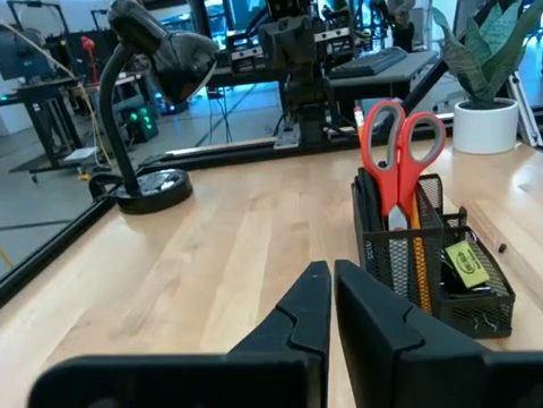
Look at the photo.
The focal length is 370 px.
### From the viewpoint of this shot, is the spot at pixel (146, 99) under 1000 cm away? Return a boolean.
true

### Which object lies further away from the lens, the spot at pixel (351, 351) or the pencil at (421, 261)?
the pencil at (421, 261)

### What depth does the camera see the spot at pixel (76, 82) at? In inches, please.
around 169.4 in

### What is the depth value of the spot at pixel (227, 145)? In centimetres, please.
around 86.1 cm

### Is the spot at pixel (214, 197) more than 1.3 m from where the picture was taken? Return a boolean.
false

